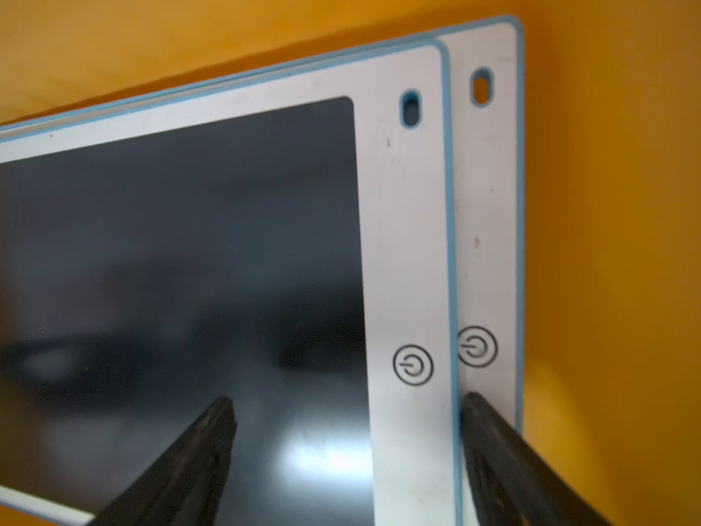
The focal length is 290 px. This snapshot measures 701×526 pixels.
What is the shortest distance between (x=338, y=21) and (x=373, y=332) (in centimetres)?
9.7

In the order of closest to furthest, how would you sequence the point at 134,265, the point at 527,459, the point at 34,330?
the point at 527,459 < the point at 134,265 < the point at 34,330

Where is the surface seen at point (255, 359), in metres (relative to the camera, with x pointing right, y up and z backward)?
(-0.035, -0.033, -0.108)

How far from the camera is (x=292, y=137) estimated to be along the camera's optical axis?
0.091 meters

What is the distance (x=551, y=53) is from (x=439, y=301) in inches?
2.89

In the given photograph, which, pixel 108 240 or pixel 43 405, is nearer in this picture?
pixel 108 240

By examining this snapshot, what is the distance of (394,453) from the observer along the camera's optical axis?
0.325ft

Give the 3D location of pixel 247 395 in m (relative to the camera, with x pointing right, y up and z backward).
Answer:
(-0.039, -0.046, -0.111)

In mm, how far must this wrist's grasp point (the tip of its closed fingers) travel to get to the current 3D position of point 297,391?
20

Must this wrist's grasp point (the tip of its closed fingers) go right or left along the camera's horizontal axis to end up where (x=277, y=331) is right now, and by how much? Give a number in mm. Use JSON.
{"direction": "left", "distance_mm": 25}

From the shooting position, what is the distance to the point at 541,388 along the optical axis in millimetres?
98

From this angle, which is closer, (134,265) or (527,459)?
(527,459)

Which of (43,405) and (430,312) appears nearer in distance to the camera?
(430,312)

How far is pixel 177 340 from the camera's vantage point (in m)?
0.117

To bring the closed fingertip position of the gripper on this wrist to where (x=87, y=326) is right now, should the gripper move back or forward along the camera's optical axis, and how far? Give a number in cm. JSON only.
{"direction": "forward", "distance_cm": 3.2}

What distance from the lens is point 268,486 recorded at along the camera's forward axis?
11.6 cm

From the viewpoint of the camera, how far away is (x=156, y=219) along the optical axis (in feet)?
0.361

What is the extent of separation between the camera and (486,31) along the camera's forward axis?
7.5 cm

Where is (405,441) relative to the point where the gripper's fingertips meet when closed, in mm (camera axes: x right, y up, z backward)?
(19, -6, 0)

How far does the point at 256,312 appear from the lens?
0.105m

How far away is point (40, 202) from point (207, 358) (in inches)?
3.94

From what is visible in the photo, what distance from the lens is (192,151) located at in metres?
0.101

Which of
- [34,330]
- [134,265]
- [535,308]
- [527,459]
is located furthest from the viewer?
[34,330]

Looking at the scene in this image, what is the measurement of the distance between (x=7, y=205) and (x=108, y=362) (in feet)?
0.271

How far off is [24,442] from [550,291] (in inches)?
10.04

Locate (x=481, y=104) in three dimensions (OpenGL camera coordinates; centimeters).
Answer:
(3.5, 4.0, -7.9)

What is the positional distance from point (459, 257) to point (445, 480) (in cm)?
6.6
